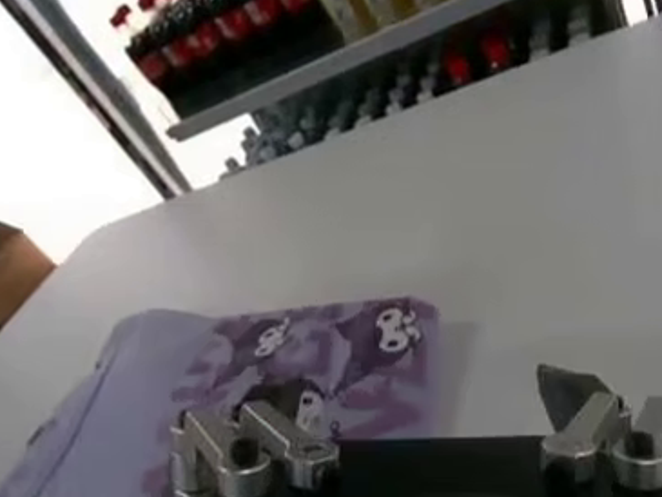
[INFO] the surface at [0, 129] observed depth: 246 centimeters
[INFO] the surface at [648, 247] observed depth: 27 centimeters
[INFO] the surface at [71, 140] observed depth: 240 centimeters
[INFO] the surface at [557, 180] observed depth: 35 centimeters
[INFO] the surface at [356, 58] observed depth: 109 centimeters
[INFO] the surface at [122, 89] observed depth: 216 centimeters
